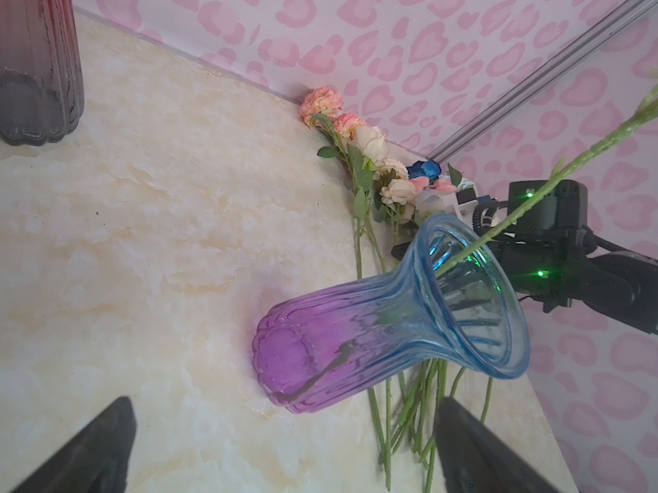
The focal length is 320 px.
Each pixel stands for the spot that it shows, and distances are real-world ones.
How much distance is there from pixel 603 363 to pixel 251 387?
2.263 ft

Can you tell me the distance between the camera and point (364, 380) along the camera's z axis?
261 millimetres

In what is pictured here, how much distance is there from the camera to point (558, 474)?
2.033ft

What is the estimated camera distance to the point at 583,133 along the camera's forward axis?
72.2cm

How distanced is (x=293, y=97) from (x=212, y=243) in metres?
0.368

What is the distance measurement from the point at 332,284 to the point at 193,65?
376mm

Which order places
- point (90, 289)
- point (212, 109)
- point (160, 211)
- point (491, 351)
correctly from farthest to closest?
1. point (212, 109)
2. point (160, 211)
3. point (90, 289)
4. point (491, 351)

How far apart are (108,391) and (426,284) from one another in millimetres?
251

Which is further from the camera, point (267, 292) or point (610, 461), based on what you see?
point (610, 461)

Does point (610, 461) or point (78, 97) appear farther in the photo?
point (610, 461)

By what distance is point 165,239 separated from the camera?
0.314 meters

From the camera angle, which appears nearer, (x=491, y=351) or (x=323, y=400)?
(x=491, y=351)

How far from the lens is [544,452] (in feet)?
2.039

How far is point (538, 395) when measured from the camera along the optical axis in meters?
0.744

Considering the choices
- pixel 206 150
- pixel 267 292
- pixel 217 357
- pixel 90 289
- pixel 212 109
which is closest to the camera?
pixel 90 289

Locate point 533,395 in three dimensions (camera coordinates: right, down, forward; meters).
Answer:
(0.384, 0.267, 0.689)

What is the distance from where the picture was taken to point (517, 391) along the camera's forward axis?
2.150 ft

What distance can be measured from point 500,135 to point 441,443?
880 mm

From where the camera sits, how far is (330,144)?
608 mm

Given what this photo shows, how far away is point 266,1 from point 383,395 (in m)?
0.550

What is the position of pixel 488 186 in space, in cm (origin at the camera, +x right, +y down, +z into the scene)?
(38.3, -14.0, 84.5)

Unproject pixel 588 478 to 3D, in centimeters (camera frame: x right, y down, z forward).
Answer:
(47.1, 40.1, 68.5)

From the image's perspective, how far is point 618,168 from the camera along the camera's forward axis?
2.243ft
